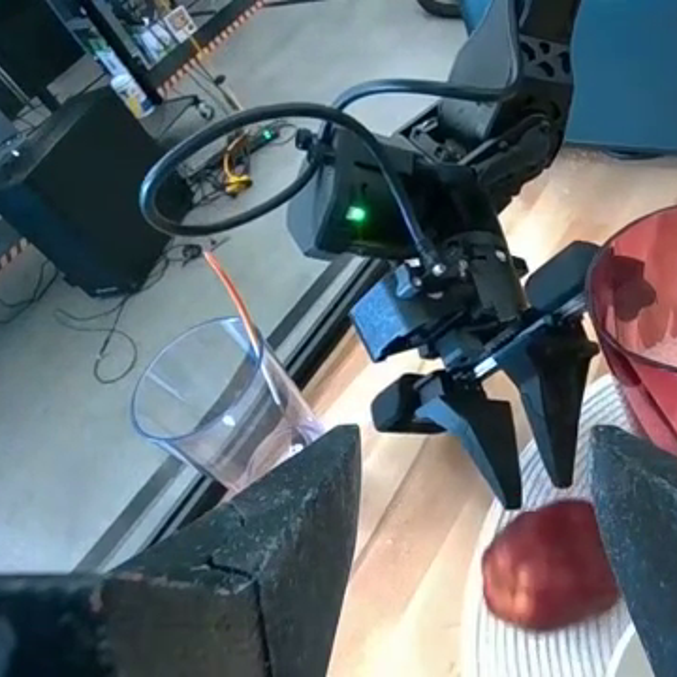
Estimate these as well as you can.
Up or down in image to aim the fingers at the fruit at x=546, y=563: down
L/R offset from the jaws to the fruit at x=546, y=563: right: 4.8 cm
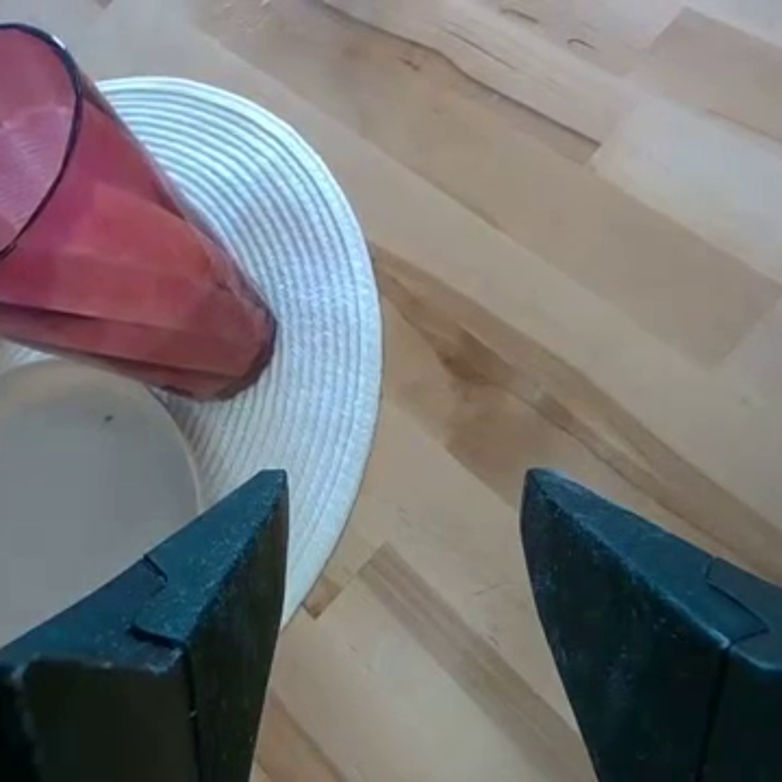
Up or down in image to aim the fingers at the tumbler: up
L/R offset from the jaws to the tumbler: left: 9.0 cm
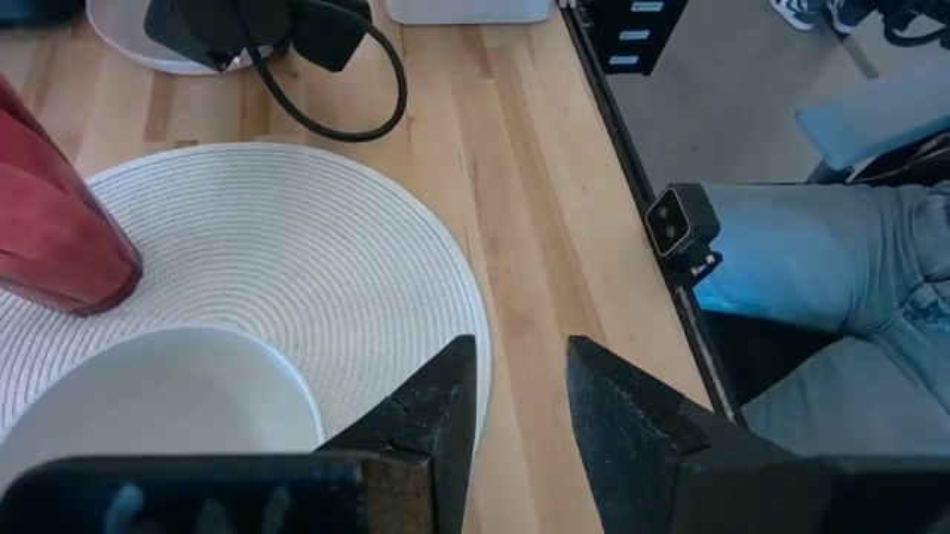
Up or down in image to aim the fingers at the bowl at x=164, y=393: down
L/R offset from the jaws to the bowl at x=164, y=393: left: 20.9 cm
